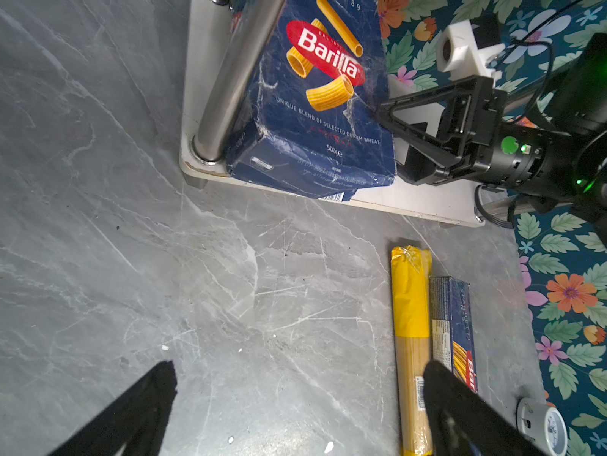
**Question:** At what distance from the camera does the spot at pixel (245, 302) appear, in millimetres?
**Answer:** 273 mm

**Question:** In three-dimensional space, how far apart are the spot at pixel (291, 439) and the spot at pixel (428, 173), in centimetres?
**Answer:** 30.6 cm

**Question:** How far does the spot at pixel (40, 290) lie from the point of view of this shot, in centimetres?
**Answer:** 19.3 cm

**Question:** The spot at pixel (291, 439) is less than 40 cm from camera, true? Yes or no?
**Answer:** yes

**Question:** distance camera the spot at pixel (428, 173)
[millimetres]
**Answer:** 280 mm

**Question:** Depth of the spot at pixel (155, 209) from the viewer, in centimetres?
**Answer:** 24.6 cm

